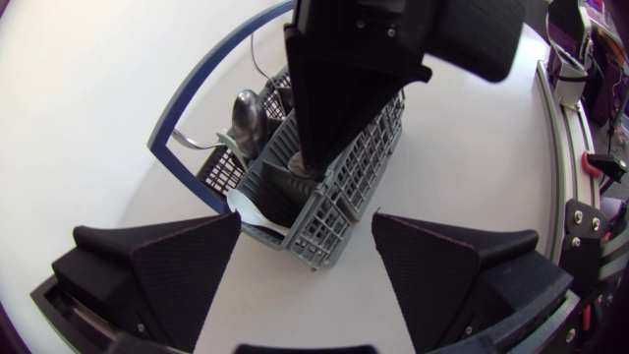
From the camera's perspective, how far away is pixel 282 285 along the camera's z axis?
24.0 centimetres

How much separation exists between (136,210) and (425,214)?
69.7cm

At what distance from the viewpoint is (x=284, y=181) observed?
207 mm

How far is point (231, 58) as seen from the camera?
28.94 inches

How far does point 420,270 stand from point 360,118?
2.69 inches

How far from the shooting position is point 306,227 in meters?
0.162

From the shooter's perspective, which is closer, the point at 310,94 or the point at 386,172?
the point at 310,94

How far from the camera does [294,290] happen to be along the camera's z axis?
23.2cm

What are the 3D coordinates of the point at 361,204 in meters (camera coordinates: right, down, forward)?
(0.060, 0.046, 0.230)

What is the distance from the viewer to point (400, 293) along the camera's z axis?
0.256 ft

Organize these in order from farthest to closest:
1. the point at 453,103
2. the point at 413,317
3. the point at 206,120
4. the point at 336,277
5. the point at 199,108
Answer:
the point at 199,108 → the point at 206,120 → the point at 453,103 → the point at 336,277 → the point at 413,317

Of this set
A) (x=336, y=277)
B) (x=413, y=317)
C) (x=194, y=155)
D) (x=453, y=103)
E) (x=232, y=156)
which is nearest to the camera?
(x=413, y=317)

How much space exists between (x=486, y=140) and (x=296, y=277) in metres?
0.304

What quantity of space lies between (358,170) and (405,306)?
0.143 m

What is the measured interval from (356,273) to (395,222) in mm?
164

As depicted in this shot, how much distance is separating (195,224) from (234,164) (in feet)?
0.668

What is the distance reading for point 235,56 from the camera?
746 mm

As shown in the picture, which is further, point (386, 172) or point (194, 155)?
point (194, 155)

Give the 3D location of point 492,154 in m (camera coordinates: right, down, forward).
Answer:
(0.241, -0.007, 0.211)

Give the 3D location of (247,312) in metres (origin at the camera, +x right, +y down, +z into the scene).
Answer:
(-0.076, 0.197, 0.234)

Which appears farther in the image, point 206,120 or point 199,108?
point 199,108

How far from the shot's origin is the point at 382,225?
0.319 ft

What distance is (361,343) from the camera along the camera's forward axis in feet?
0.547
